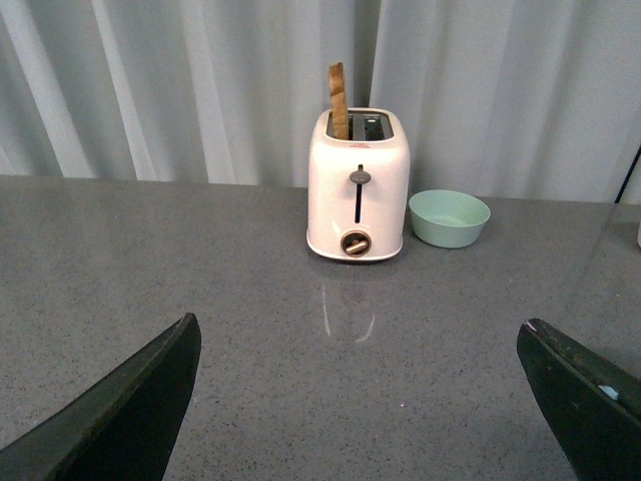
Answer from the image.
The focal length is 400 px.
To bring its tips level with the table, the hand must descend 24.2 centimeters.
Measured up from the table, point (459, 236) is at 2.8 centimeters.
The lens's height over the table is 31.3 centimeters.
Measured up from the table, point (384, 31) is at 27.8 centimeters.
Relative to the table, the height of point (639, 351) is 0.0 centimeters.
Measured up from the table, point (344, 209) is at 9.3 centimeters.
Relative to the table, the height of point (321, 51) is 25.0 centimeters.
